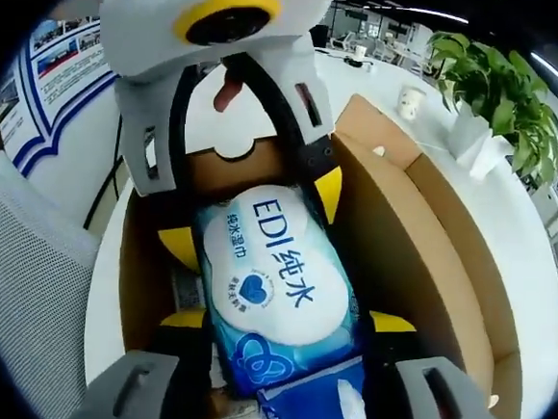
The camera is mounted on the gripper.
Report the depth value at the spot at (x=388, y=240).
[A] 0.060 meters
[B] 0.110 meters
[B]
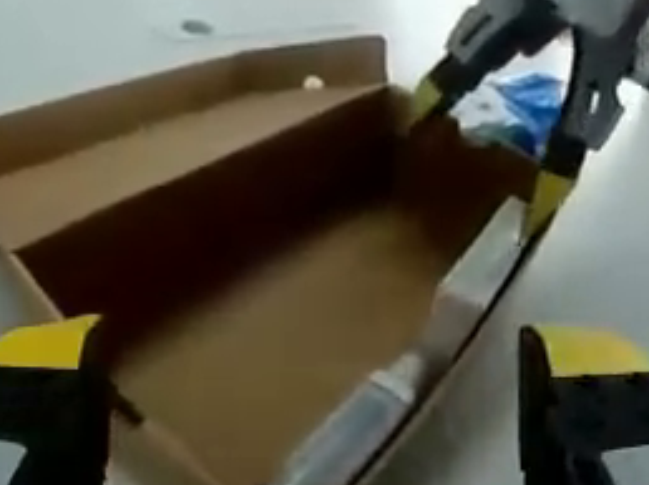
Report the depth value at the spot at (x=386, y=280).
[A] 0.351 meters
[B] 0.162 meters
[A]
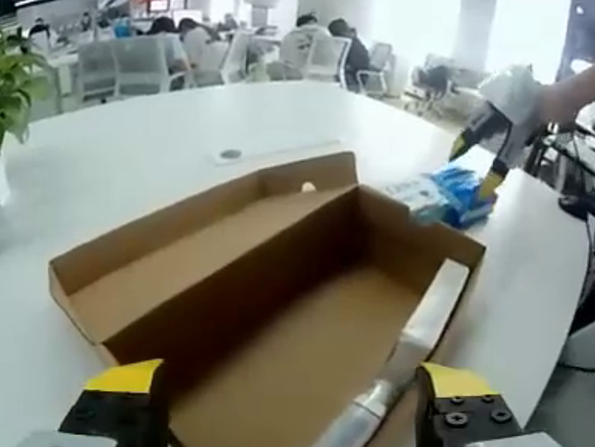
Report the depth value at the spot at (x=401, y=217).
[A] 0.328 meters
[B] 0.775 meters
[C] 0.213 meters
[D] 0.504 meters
[A]
